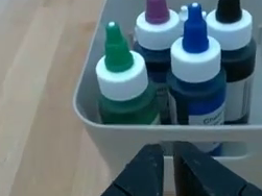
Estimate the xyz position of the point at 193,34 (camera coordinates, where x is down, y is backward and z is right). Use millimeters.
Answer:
(-33, -173, 32)

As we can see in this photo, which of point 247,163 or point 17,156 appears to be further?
point 17,156

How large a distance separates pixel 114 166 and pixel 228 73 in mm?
92

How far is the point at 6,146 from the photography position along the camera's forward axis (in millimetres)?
286

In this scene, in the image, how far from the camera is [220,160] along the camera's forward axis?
189mm

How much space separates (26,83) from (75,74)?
51 millimetres

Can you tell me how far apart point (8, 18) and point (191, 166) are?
0.41 m

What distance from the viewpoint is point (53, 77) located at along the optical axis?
0.34 m

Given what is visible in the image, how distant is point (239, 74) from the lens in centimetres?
20.5

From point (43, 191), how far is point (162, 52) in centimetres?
13.6

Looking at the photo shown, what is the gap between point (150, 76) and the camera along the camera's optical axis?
0.676ft

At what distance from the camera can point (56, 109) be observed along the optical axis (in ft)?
1.02

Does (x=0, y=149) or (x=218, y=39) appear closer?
(x=218, y=39)

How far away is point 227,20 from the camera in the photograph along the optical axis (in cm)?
19.3

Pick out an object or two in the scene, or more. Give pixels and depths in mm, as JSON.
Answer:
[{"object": "food coloring bottles", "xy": [174, 57], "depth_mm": 180}]

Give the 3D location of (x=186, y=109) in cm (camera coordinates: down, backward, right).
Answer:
(0.6, -19.3, 3.2)

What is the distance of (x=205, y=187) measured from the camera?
74mm

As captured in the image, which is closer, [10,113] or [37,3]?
[10,113]
